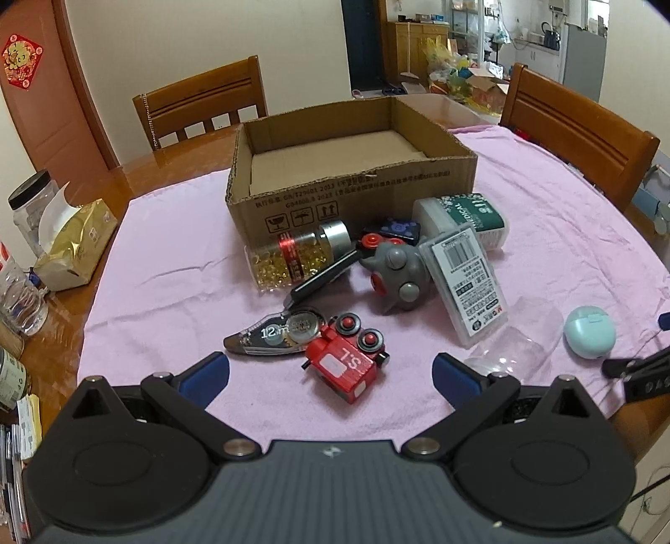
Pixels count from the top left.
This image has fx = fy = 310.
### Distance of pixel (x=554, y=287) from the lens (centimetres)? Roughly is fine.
25 centimetres

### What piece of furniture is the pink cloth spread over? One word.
Table

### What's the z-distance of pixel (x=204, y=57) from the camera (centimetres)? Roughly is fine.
148 centimetres

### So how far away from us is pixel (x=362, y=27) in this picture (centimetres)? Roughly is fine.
291 centimetres

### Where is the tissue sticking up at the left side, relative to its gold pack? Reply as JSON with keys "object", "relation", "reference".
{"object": "tissue", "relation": "in", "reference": "gold pack"}

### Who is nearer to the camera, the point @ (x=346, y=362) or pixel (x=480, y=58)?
the point @ (x=346, y=362)

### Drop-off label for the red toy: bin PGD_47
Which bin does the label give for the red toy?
Bin PGD_47

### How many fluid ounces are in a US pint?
A US pint is 16 US fluid ounces.

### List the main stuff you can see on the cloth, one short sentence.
There's an open cardboard box, a clear jar with a silver lid, a red toy with wheels, a grey toy, a correction-tape-like dispenser, clear plastic containers and a round teal case.

